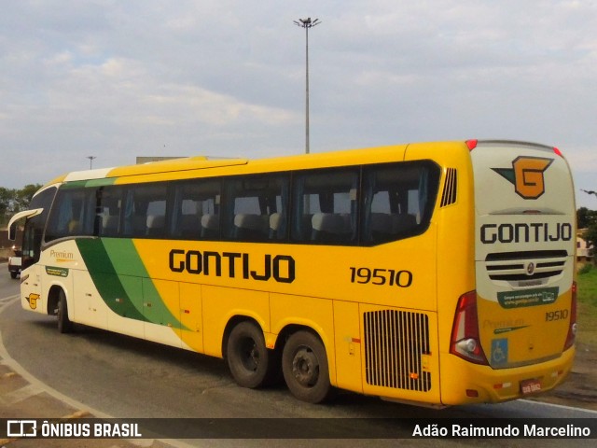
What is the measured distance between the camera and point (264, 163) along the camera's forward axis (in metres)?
9.62

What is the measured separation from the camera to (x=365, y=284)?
25.8 feet

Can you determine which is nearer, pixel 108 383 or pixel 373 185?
pixel 373 185

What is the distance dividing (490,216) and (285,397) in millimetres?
3835

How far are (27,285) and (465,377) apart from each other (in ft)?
38.4

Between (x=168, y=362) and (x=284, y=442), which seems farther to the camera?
(x=168, y=362)

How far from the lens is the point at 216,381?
10.3 metres

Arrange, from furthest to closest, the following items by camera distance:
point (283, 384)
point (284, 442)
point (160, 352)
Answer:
point (160, 352) → point (283, 384) → point (284, 442)

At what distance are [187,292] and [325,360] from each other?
10.3ft

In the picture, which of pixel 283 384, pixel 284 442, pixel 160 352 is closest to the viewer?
pixel 284 442

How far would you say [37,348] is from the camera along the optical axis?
42.0 feet

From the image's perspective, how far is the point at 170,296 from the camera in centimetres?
1115

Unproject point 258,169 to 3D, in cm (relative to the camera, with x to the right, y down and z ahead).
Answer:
(-54, -75, 966)

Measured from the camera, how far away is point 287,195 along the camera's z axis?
30.0 ft

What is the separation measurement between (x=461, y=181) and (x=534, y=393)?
2409 mm

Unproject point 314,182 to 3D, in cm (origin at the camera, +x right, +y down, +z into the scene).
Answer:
(20, -52, 877)

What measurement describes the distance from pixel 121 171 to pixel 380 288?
667 centimetres

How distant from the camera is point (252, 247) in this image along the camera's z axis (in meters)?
9.57

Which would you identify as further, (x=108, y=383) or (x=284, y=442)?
(x=108, y=383)

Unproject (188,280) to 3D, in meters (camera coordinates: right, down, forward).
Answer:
(-1.68, 0.86, 10.74)

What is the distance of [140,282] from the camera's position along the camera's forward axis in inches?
467

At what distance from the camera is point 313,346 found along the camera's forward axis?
8.64m

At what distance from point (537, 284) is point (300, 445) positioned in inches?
120
